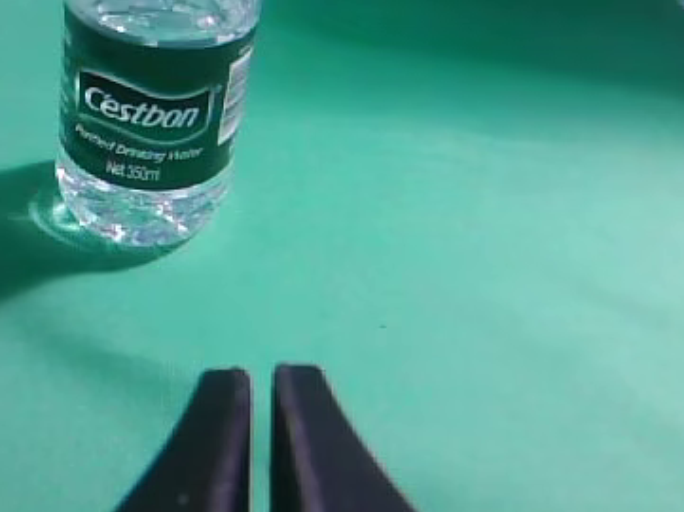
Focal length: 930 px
1. Am I right that the spot at (372,484) is closer to the camera than the spot at (175,44), or not?
Yes
2. Am I right that the spot at (326,425) is closer to the camera than the spot at (434,427), or not?
Yes
3. Am I right that the spot at (186,14) is closer to the camera than the spot at (116,209), or not?
Yes
4. How far do you reckon the spot at (434,427) is from the spot at (432,186)? Use a full sentence.
In the real scene, the spot at (434,427) and the spot at (432,186) are separated by 11.8 cm, point to point.
5. What depth would a depth sensor at the camera report for the spot at (432,186)? Use a full sentence.
The camera sees the spot at (432,186) at a depth of 37.4 cm.
